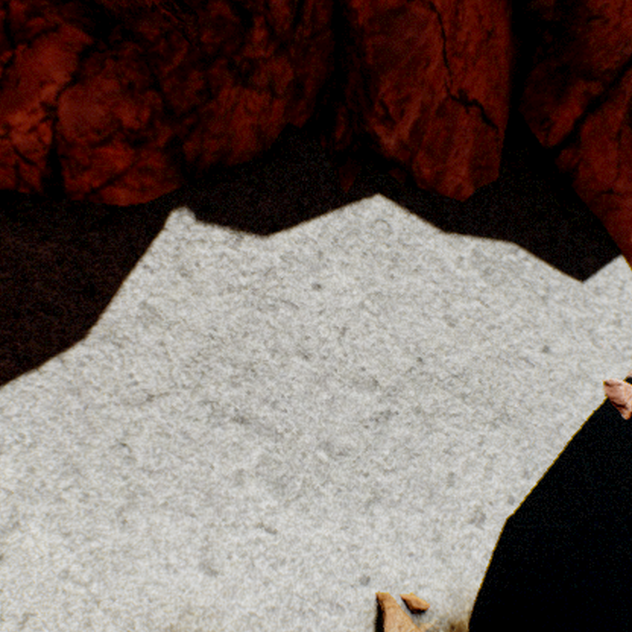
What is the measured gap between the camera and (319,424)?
7681 mm

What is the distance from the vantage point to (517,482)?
8.52m

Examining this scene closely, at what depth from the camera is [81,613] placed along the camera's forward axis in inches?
220

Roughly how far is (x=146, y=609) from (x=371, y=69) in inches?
377

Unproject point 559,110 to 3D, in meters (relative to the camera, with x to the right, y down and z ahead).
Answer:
(5.57, -4.59, 11.88)

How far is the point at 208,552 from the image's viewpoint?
20.8 ft

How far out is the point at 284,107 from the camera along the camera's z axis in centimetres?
928

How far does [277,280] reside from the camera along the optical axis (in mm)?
8372

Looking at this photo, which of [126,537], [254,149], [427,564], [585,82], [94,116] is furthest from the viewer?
[585,82]

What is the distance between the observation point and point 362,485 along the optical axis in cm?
745

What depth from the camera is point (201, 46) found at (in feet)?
26.6

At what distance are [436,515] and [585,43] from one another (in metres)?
10.9

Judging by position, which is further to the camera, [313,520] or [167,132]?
[167,132]

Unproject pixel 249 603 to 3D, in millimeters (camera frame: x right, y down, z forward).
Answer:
(-899, 3922, 6133)

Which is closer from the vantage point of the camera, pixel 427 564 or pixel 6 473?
pixel 6 473

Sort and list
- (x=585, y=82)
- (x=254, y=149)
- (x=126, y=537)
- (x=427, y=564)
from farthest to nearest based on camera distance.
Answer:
(x=585, y=82) → (x=254, y=149) → (x=427, y=564) → (x=126, y=537)

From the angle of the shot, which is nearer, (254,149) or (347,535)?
(347,535)

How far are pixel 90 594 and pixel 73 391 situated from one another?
2.83 meters

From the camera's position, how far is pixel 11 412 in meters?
6.75

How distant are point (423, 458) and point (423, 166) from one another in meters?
5.64

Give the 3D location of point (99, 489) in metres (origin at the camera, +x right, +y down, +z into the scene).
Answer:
(-3.00, 2.42, 6.45)

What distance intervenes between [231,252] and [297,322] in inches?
62.6

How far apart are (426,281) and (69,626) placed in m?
7.80
